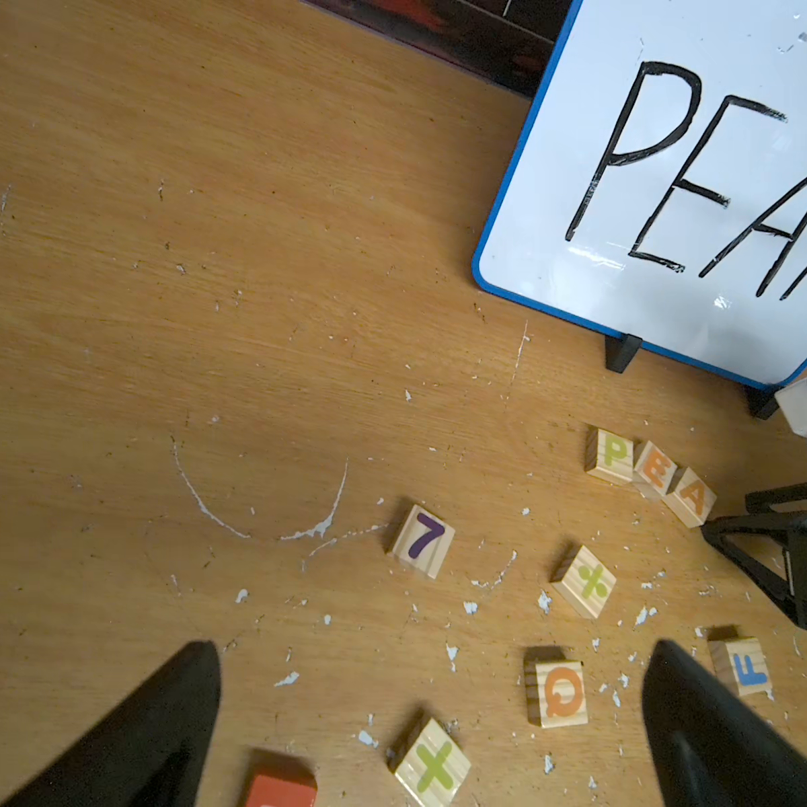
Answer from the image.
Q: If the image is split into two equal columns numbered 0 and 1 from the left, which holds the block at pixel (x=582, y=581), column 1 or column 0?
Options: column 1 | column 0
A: column 1
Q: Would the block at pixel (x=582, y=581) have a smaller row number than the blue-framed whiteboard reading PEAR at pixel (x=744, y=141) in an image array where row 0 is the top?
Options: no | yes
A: no
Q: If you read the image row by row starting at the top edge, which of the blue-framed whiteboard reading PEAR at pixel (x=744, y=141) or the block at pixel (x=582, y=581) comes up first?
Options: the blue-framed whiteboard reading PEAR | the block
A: the blue-framed whiteboard reading PEAR
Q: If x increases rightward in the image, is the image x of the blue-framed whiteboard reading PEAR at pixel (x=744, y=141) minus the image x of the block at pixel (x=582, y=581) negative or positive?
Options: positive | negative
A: positive
